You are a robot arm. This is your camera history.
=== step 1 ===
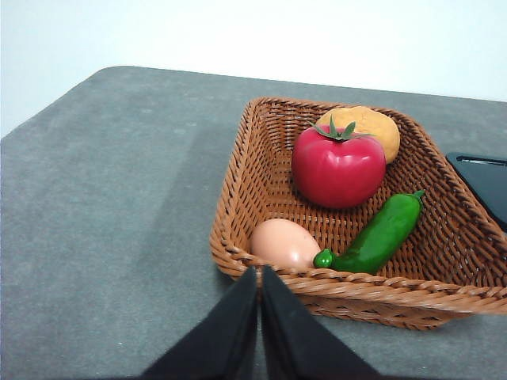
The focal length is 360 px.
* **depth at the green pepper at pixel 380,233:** 275 mm.
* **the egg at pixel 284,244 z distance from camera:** 241 mm.
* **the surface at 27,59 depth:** 675 mm.
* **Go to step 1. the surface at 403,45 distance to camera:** 686 mm.
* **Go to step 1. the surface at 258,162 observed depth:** 354 mm.
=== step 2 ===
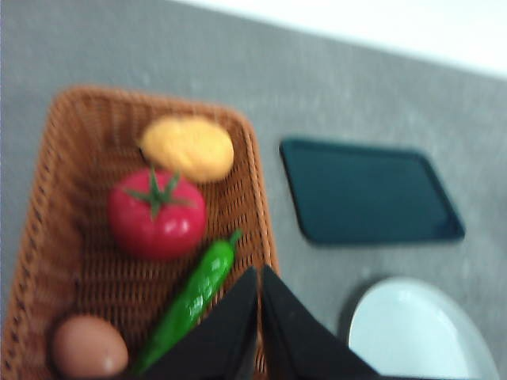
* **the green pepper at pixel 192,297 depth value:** 302 mm.
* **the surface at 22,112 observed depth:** 384 mm.
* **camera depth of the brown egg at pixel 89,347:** 250 mm.
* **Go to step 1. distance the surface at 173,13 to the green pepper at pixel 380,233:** 568 mm.
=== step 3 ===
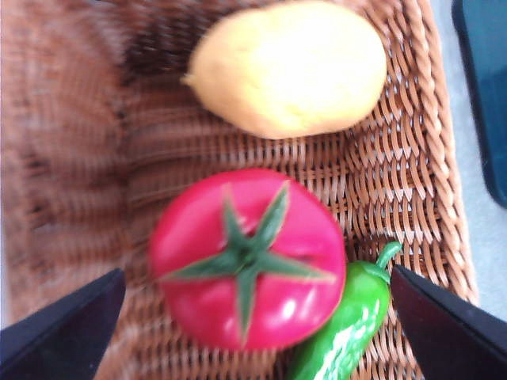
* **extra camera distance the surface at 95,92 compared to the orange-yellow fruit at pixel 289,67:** 35 mm.
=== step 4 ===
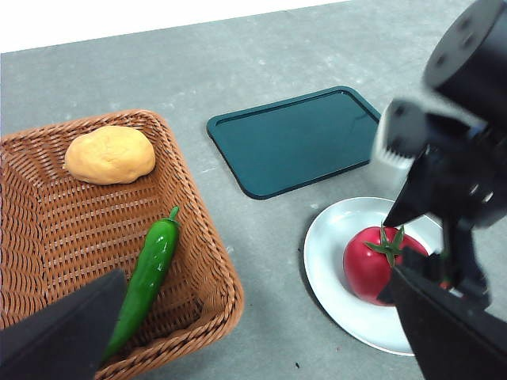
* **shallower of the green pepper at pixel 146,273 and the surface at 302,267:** The green pepper at pixel 146,273.
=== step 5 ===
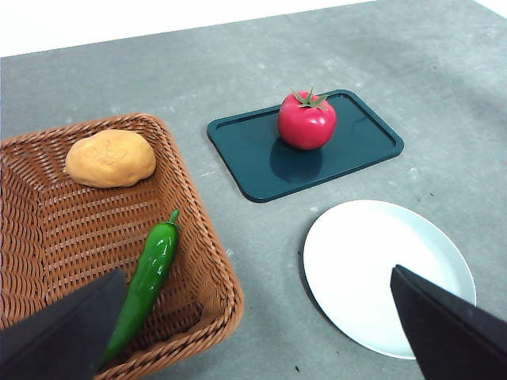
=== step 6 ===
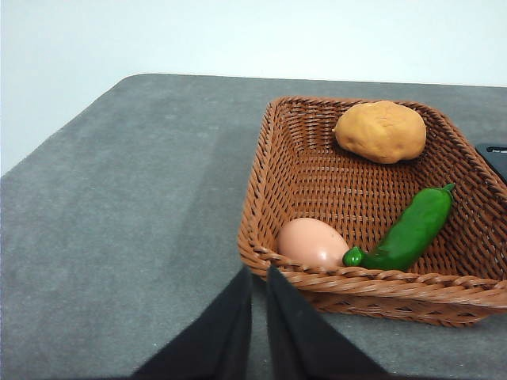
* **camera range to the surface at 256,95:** 634 mm.
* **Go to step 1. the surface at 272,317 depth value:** 92 mm.
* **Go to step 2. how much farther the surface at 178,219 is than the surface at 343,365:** 224 mm.
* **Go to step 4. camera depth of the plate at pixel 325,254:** 410 mm.
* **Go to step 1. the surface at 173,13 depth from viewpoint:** 648 mm.
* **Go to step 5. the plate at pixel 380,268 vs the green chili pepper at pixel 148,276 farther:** The plate.
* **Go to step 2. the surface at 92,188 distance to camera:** 355 mm.
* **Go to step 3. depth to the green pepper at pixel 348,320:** 176 mm.
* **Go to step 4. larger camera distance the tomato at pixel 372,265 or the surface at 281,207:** The surface at 281,207.
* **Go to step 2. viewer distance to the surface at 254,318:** 102 mm.
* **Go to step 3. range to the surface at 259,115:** 162 mm.
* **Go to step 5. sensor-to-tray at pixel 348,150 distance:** 536 mm.
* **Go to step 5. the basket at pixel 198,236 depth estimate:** 355 mm.
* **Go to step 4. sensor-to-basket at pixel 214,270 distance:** 329 mm.
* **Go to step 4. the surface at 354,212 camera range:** 449 mm.
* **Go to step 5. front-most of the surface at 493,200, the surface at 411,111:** The surface at 493,200.
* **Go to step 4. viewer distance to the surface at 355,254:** 359 mm.
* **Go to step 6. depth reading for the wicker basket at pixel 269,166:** 310 mm.
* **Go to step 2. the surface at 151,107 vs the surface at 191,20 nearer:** The surface at 151,107.
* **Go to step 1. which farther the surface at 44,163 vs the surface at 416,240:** The surface at 44,163.
